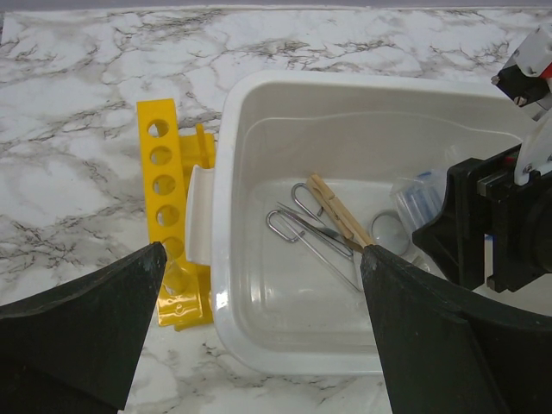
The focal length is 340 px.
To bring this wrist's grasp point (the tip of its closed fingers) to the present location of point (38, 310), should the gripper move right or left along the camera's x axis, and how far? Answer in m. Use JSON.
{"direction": "left", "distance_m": 0.050}

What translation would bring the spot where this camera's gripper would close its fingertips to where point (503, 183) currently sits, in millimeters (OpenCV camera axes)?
(143, -36, 53)

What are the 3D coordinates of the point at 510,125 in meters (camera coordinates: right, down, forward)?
(0.233, -0.086, 0.335)

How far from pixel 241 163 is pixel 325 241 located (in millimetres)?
166

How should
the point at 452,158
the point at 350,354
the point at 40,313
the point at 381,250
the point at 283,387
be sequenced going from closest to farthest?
the point at 40,313 → the point at 381,250 → the point at 350,354 → the point at 283,387 → the point at 452,158

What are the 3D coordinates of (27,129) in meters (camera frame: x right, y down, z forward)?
(-0.319, -0.103, 0.424)

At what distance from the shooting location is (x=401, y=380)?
0.103 metres

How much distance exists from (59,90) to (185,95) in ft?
0.540

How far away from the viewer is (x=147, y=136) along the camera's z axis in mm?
340

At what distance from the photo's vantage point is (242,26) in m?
0.519

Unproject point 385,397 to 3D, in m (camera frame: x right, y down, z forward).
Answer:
(0.120, 0.207, 0.372)

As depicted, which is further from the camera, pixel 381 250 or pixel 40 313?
pixel 381 250

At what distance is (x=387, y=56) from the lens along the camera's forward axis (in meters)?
0.533

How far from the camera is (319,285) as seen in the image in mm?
403

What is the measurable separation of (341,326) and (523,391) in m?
0.351

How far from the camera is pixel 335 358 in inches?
8.32

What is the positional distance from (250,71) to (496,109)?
1.059ft

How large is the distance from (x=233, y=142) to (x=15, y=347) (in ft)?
0.665

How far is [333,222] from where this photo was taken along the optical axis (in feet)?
1.405

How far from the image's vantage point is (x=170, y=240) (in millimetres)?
313

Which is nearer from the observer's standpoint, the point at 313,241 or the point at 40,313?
the point at 40,313

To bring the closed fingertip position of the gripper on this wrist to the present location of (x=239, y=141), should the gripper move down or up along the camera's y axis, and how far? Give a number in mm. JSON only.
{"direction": "up", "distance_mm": 75}

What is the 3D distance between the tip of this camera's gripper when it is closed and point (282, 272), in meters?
0.260

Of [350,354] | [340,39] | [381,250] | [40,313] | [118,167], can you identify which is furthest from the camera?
[340,39]

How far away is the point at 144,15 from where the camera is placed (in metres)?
0.504

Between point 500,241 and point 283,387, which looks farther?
point 283,387

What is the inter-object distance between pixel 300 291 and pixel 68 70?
43.1 centimetres
